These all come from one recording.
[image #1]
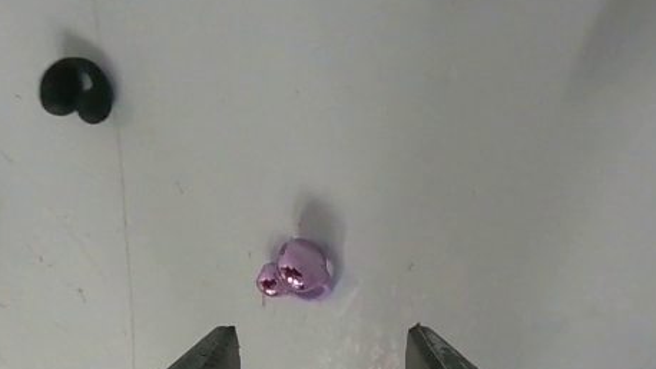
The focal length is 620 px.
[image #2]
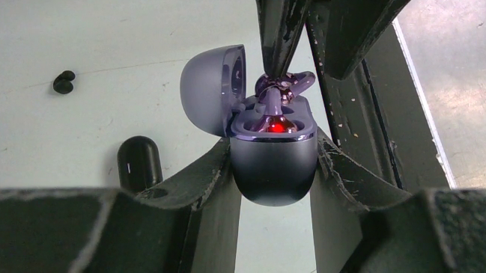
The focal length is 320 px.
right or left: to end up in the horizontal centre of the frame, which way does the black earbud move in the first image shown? Right.
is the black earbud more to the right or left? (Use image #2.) Left.
